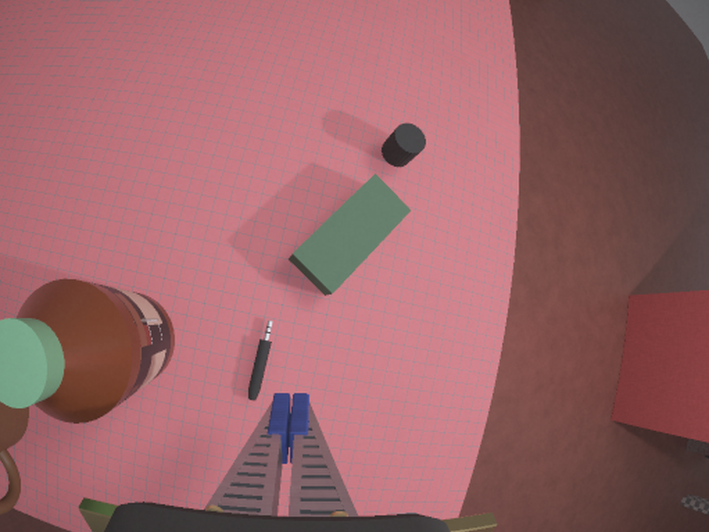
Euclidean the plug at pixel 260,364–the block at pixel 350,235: 104 millimeters
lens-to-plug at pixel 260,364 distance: 233 millimeters
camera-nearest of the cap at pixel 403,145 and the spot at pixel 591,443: The cap at pixel 403,145
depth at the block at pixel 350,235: 246 millimeters
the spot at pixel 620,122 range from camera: 1525 millimeters
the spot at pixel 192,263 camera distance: 236 millimeters
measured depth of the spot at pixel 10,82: 202 millimeters
